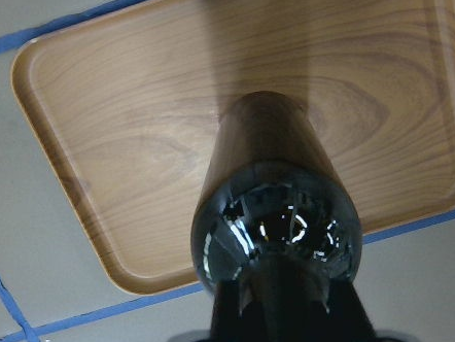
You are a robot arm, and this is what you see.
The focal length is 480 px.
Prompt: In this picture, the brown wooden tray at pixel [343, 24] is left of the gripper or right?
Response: right

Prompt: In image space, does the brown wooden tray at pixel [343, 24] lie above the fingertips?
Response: yes

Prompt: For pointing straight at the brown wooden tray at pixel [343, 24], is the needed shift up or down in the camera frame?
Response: up

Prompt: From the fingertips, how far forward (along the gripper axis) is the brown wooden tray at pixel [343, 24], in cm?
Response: ~18.8 cm

